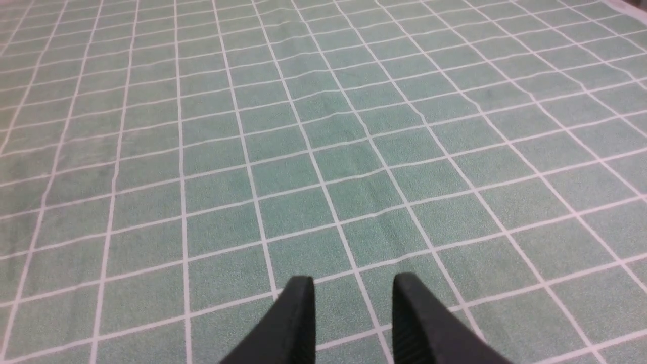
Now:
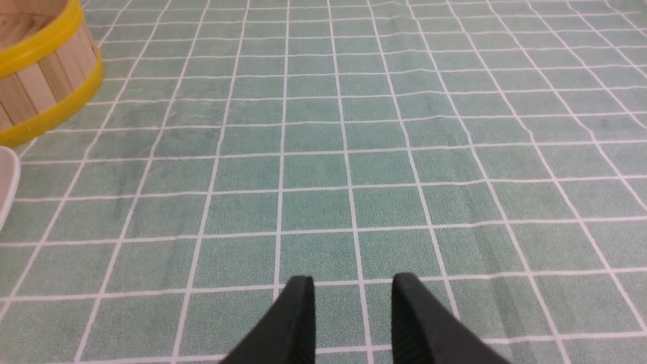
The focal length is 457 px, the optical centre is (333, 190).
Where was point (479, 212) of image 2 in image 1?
[382, 200]
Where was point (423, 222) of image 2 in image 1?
[331, 220]
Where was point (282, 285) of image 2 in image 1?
[193, 313]
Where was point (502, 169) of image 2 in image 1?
[400, 155]
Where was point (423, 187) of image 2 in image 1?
[328, 185]
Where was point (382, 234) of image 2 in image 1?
[291, 240]
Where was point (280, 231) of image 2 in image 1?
[187, 258]
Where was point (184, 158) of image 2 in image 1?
[78, 202]
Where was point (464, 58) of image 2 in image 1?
[355, 54]
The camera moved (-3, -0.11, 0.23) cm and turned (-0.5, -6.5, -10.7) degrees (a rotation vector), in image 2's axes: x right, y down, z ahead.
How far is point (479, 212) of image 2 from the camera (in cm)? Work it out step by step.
Match in image 1: (382, 200)
Lens distortion: small
Without the rotation = (382, 200) rotated by (0.5, 6.5, 10.7) degrees = (433, 210)
Disparity in x = 433 − 479 = -46 px
Pixels from centre = 433 − 333 = 100 px
Depth = (focal length × move right − pixels from centre × move ahead) ÷ disparity = (457 × (-3) − 100 × 0.23) ÷ (-46) = (-1371 − 23) ÷ (-46) = -1394 ÷ (-46) = 30.3 cm
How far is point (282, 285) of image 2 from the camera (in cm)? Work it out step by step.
Match in image 1: (193, 313)
Lens distortion: small
Without the rotation = (193, 313) rotated by (0.5, 6.5, 10.7) degrees = (229, 283)
Disparity in x = 229 − 282 = -53 px
Pixels from centre = 229 − 333 = -104 px
Depth = (focal length × move right − pixels from centre × move ahead) ÷ disparity = (457 × (-3) − (-104) × 0.23) ÷ (-53) = (-1371 − (-23.92)) ÷ (-53) = -1347.08 ÷ (-53) = 25.4 cm
